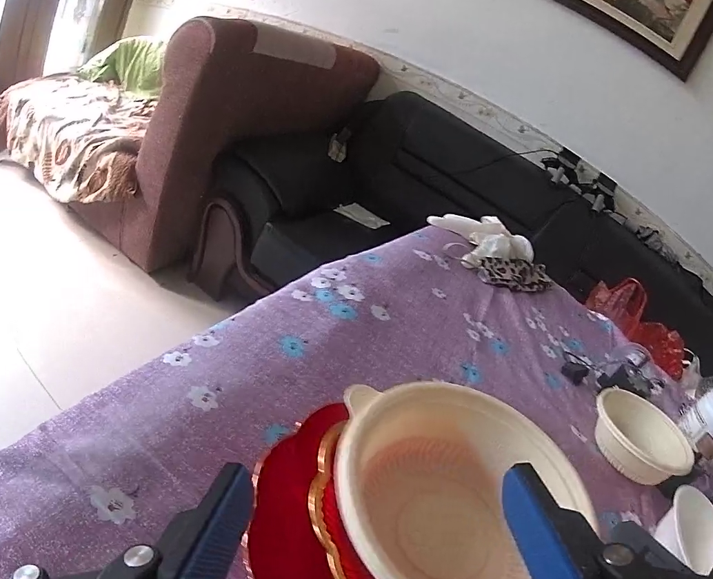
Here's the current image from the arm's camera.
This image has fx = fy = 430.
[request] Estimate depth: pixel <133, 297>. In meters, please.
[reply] Close to 1.33m.
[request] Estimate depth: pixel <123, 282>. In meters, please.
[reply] Close to 1.37m.
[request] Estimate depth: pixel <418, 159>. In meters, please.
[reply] Close to 1.59m.
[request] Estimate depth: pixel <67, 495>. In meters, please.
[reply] Close to 0.16m.
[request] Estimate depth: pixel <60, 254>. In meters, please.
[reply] Close to 1.33m.
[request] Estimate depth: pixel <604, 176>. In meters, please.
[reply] Close to 1.45m.
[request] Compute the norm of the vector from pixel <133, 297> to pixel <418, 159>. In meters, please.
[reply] About 1.16m.
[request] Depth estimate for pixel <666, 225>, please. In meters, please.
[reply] Its depth is about 1.42m.
